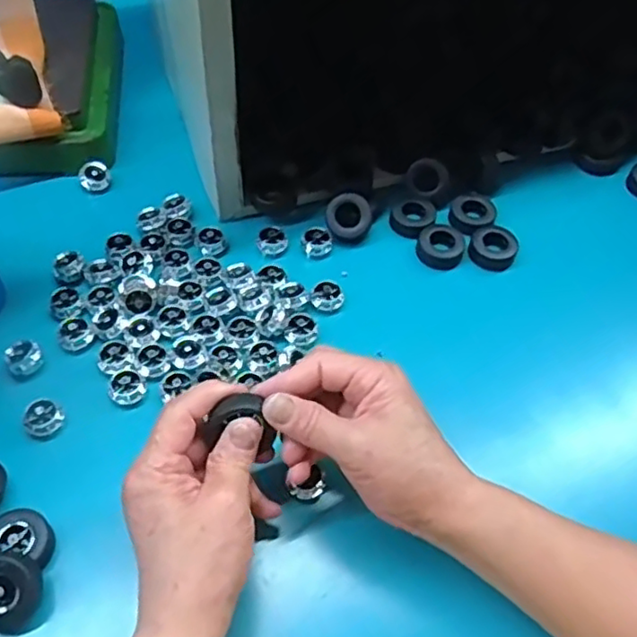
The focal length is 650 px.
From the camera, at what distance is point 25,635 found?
35.0 centimetres

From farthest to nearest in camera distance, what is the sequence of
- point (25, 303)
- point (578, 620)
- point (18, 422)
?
point (25, 303) → point (18, 422) → point (578, 620)

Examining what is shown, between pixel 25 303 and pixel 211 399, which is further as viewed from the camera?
pixel 25 303

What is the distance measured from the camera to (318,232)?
52.9 cm

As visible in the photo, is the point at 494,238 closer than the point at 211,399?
No

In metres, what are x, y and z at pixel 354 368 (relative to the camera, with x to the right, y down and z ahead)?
(0.020, 0.028, 0.360)

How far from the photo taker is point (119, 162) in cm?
58.8

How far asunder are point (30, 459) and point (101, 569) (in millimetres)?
88

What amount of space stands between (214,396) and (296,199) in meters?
0.250

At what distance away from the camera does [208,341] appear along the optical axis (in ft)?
1.507

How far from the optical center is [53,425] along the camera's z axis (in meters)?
0.415

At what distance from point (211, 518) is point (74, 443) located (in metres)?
0.151

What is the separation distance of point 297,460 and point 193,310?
16.7 centimetres

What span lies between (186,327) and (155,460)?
0.161 metres

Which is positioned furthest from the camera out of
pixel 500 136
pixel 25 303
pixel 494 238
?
pixel 500 136

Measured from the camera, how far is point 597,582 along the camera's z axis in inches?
12.67

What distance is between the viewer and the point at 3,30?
58.2 centimetres

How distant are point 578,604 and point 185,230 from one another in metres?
0.377

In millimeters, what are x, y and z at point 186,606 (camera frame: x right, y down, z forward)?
(-61, 132, 295)

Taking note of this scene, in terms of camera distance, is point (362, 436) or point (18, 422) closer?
point (362, 436)

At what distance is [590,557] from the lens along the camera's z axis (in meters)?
0.328

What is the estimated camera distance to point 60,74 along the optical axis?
580mm

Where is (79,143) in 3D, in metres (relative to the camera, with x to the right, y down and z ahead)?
(-0.207, -0.152, 0.561)
